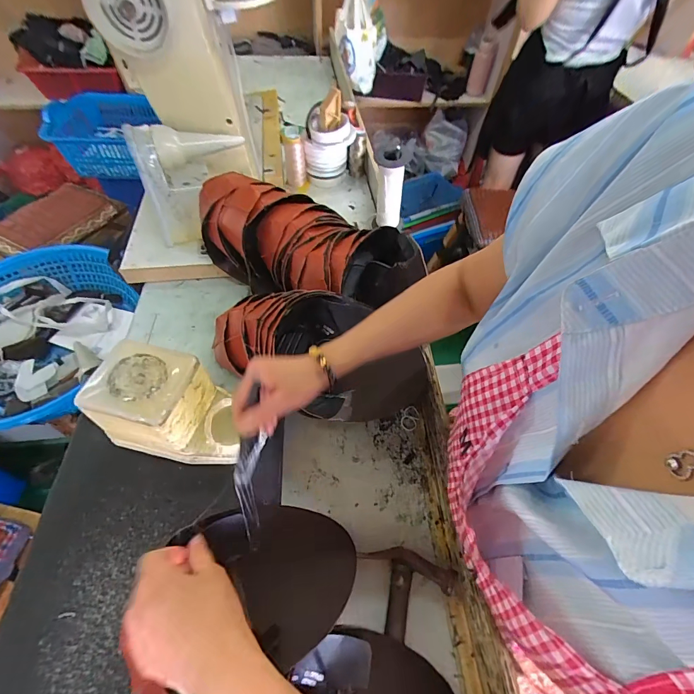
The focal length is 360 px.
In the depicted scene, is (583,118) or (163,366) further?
(583,118)

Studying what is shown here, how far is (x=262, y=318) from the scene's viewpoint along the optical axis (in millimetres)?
525

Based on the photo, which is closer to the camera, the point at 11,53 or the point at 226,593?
the point at 226,593

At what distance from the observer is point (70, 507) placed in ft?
1.475

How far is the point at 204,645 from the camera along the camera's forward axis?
0.784 ft

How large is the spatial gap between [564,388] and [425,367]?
0.323m

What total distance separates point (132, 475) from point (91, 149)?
138.3 centimetres

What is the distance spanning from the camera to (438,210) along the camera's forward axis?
1.736 m

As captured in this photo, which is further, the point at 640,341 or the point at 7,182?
the point at 7,182

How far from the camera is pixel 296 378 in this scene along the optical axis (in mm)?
382

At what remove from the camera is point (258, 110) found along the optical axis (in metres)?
1.048

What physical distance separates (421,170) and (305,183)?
1316 millimetres

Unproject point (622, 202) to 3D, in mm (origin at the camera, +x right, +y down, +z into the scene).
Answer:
(162, -85, 210)

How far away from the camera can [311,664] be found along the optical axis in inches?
14.50

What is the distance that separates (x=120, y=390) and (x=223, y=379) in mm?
197

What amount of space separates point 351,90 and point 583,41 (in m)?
0.864

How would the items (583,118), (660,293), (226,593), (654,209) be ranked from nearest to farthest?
1. (660,293)
2. (654,209)
3. (226,593)
4. (583,118)

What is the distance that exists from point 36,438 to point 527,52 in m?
2.165

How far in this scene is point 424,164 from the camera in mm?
1923

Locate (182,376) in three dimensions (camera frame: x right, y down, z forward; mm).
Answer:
(-207, 37, 448)

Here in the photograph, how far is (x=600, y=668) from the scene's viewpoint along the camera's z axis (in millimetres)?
164

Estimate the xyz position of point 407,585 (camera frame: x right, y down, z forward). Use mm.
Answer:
(74, 291, 434)

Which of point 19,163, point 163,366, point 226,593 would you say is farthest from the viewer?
point 19,163
